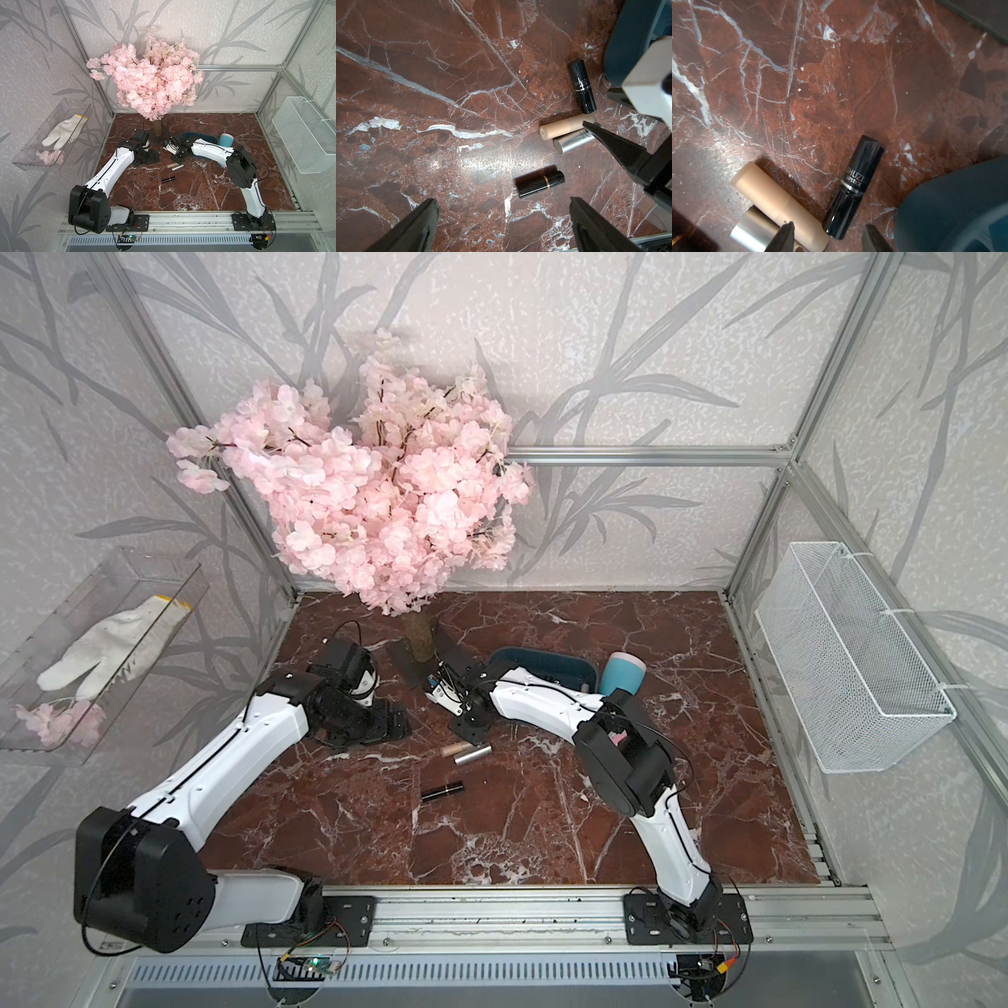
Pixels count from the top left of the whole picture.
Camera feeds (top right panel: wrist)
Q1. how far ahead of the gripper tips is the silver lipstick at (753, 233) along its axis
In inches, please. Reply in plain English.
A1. Roughly 0.5 in.

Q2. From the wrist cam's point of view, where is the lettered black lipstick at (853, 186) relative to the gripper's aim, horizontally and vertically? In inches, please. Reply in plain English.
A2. Shift 0.7 in to the right and 0.3 in up.

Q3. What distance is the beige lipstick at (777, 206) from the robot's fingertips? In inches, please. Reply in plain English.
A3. 1.8 in from the fingertips.

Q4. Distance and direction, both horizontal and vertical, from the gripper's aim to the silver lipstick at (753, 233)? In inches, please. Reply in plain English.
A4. About 2.2 in to the left and 0.8 in down.

